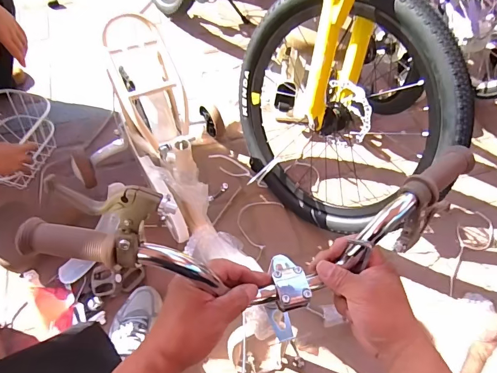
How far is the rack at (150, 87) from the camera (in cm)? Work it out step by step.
Edges: (118, 15), (172, 144)
True size ≈ 29.3 cm
Size in pixels = √((172 − 118)² + (144 − 15)²) = 140 px
Focal length ≈ 360 px
Distance = focal length × true size ÷ size in pixels = 360 × 29.3 ÷ 140 = 75.3 cm
